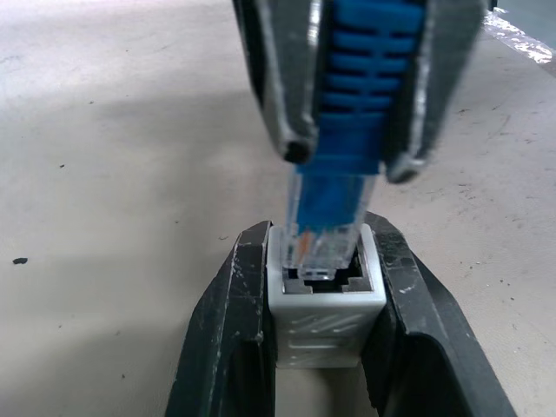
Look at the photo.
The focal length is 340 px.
Of the surface at (x=83, y=247) and the surface at (x=96, y=124), the camera is closer to the surface at (x=83, y=247).
The distance of the surface at (x=96, y=124) from the surface at (x=167, y=112) is about 31 millimeters.
The surface at (x=109, y=201) appears at a camera distance of 118 millimeters.
Measured from the camera, the surface at (x=167, y=112) is 154 millimeters away.
The surface at (x=394, y=248) and the surface at (x=507, y=294) differ in depth, and the closer of them is the surface at (x=394, y=248).
The surface at (x=528, y=315) has a depth from the camera of 88 millimeters.
